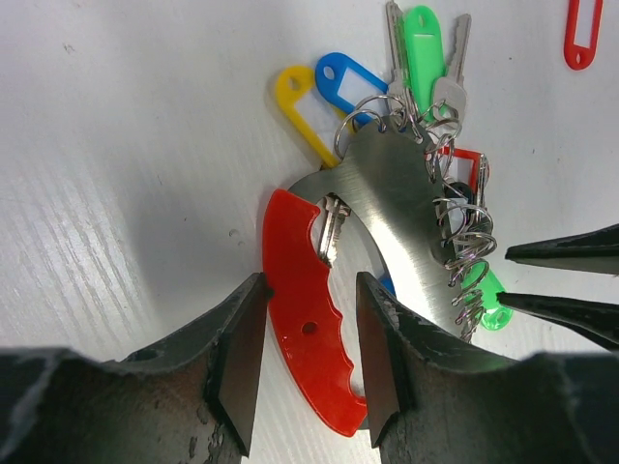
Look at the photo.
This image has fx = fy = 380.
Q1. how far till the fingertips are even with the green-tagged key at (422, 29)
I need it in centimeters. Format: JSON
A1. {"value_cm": 8.8}

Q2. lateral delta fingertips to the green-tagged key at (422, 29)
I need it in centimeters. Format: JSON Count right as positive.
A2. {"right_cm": 4.9}

